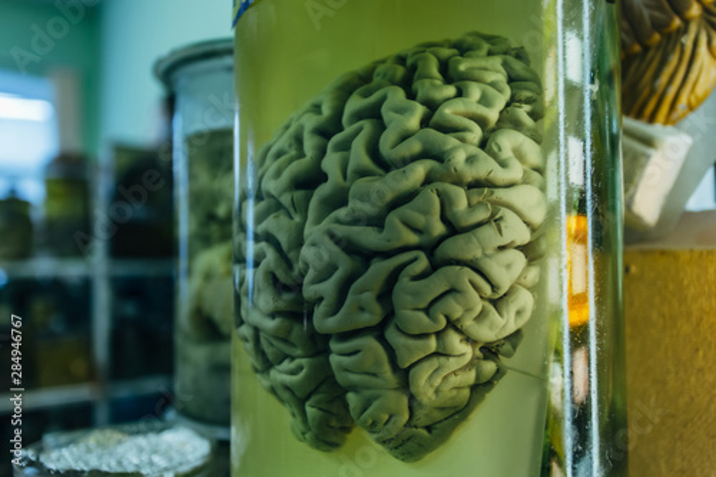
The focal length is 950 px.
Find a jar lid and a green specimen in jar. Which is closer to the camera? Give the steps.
Jar lid: at (191, 58), depth ≈ 56.7 cm
Green specimen in jar: at (394, 242), depth ≈ 37.7 cm
Comparison: 37.7 < 56.7
Closer to the camera: green specimen in jar
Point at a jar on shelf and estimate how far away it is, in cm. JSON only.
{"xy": [204, 227], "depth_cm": 56.9}
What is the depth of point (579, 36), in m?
0.407
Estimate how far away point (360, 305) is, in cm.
37.9
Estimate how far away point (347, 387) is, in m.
0.386
